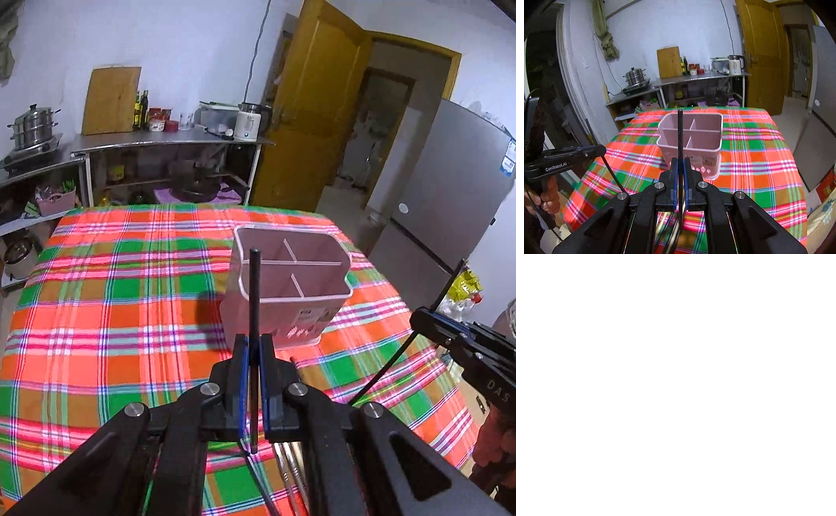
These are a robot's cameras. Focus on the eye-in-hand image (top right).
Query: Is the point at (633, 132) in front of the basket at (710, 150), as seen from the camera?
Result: no
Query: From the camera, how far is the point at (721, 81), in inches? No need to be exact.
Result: I'd say 60 inches.
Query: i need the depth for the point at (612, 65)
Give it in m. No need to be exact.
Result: Approximately 1.44 metres.
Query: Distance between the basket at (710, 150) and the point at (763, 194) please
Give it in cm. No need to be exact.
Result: Approximately 18 centimetres.
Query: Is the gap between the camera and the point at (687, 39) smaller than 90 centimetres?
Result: no
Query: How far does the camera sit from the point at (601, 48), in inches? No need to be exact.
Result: Around 44 inches.
